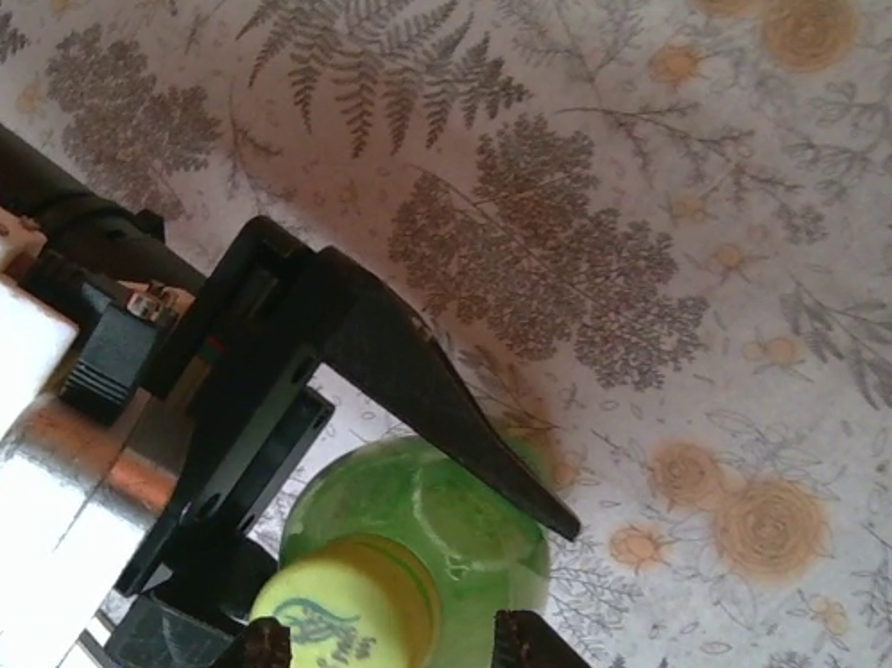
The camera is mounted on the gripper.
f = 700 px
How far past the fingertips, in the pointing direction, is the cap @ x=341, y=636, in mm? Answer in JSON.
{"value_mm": 14}
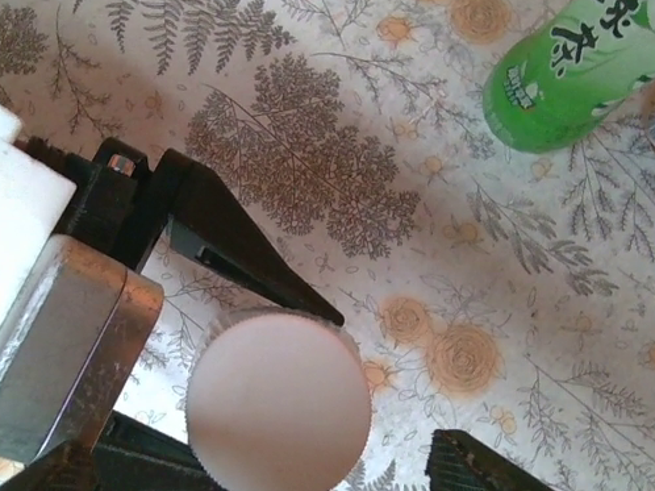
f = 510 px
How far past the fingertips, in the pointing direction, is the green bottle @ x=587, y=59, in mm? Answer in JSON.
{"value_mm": 180}
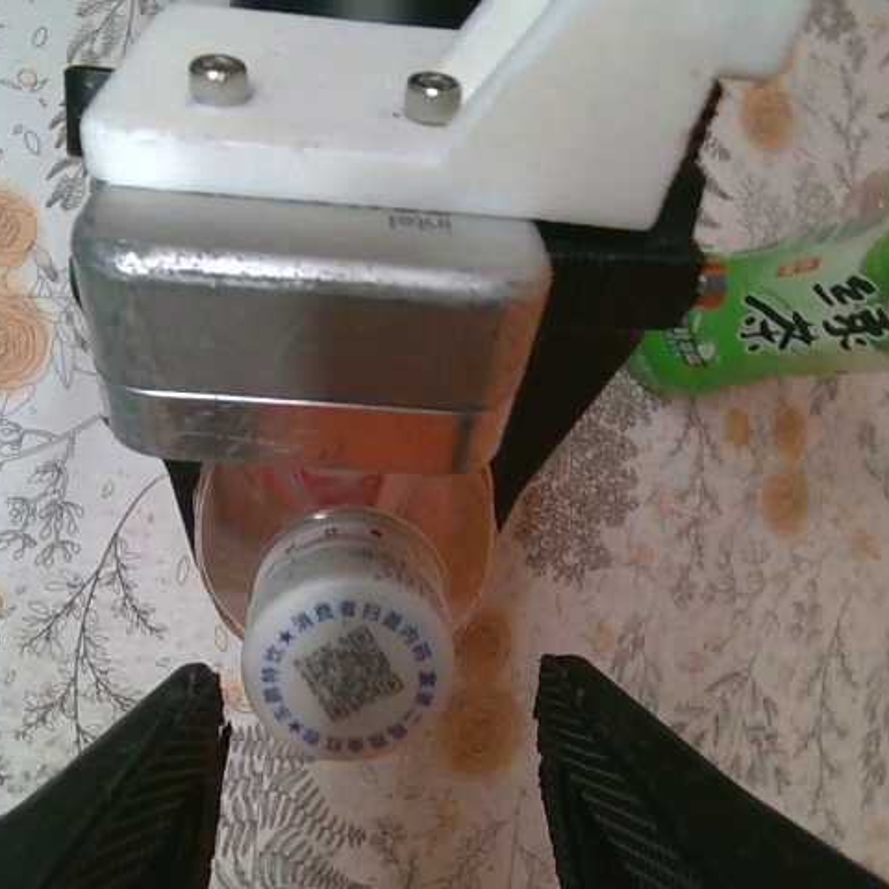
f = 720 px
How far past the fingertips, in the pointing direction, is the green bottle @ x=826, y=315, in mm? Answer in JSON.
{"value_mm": 182}
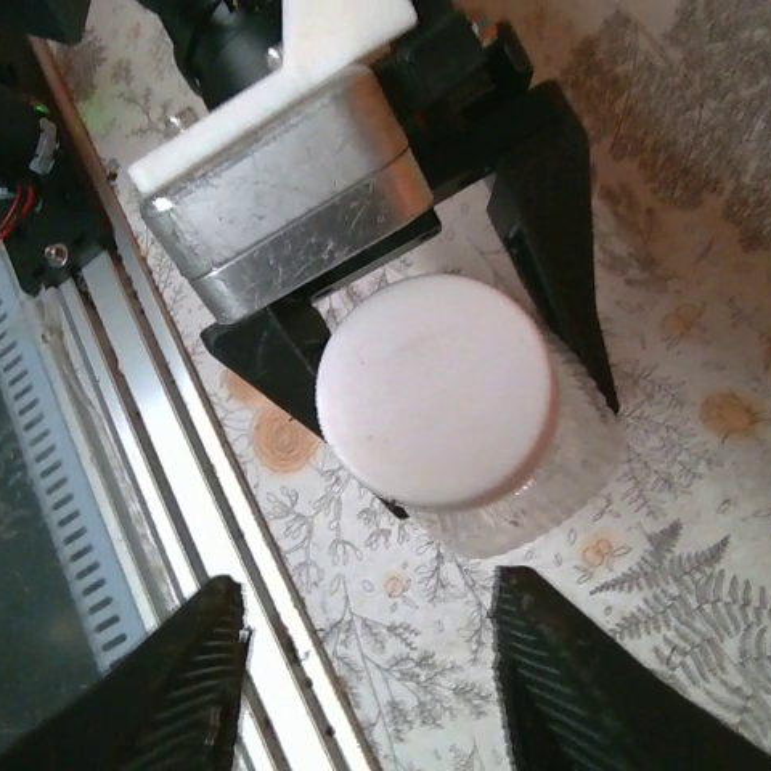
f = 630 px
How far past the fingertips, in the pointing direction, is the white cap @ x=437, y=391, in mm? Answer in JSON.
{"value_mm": 18}
